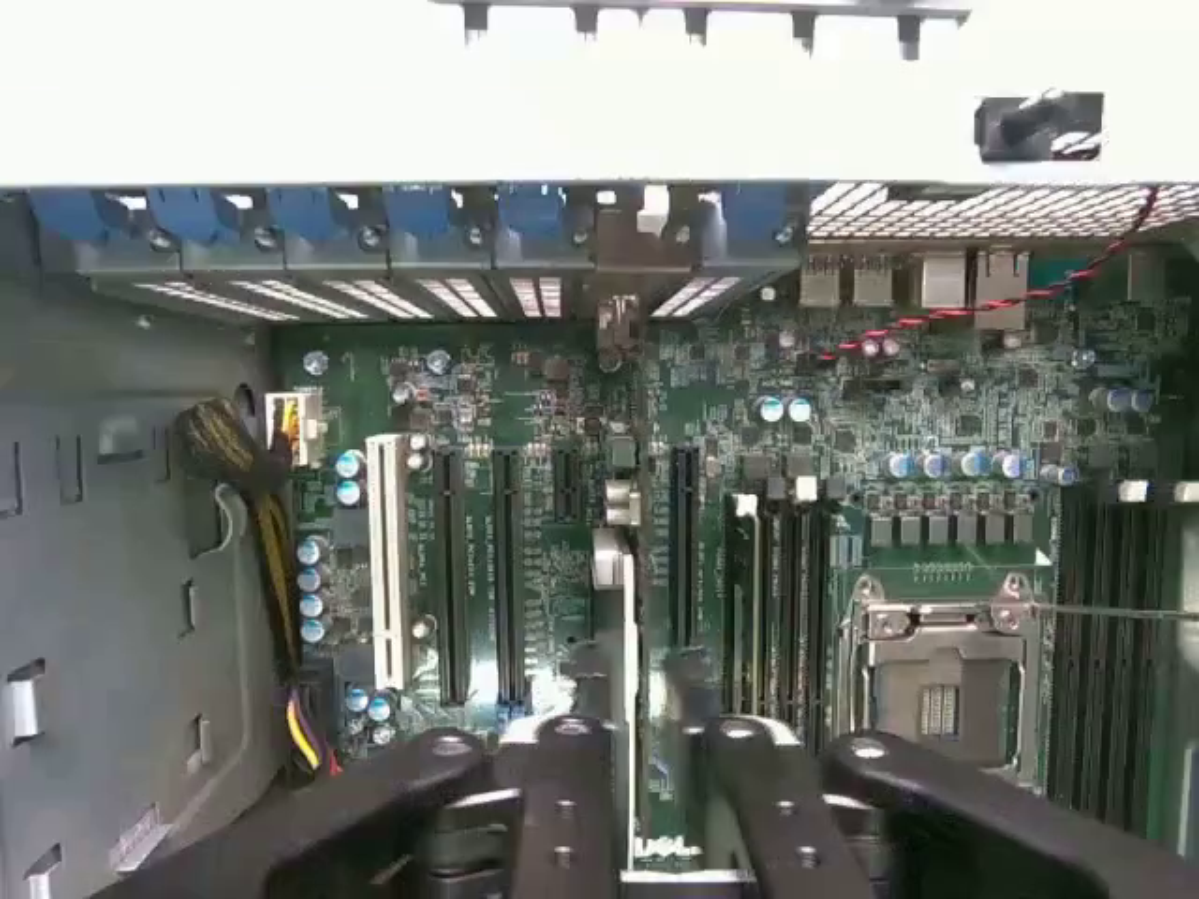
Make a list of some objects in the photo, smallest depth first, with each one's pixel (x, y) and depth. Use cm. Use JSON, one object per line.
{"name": "blue plastic latch", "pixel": [79, 216], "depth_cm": 13.1}
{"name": "blue plastic latch", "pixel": [311, 214], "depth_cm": 13.3}
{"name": "blue plastic latch", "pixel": [197, 216], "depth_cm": 13.4}
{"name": "blue plastic latch", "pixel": [420, 212], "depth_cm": 13.4}
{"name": "blue plastic latch", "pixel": [534, 212], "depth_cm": 13.5}
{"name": "blue plastic latch", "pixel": [752, 212], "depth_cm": 13.7}
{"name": "blue capacitor", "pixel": [349, 465], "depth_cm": 24.8}
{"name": "blue capacitor", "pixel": [347, 493], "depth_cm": 24.9}
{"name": "blue capacitor", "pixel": [311, 605], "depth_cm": 25.0}
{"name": "blue capacitor", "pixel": [311, 630], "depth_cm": 25.1}
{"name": "black RAM slot", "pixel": [448, 480], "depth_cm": 25.2}
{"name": "black RAM slot", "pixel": [564, 463], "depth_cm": 25.5}
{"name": "black RAM slot", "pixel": [684, 474], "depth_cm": 25.5}
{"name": "blue capacitor", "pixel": [356, 701], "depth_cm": 25.6}
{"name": "blue capacitor", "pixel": [932, 465], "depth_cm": 25.7}
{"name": "blue capacitor", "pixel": [896, 465], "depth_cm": 25.7}
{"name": "blue capacitor", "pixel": [1008, 465], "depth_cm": 25.8}
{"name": "blue capacitor", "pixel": [379, 710], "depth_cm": 25.8}
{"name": "black RAM slot", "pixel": [512, 682], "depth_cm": 26.2}
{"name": "blue capacitor", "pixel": [1141, 401], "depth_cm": 26.5}

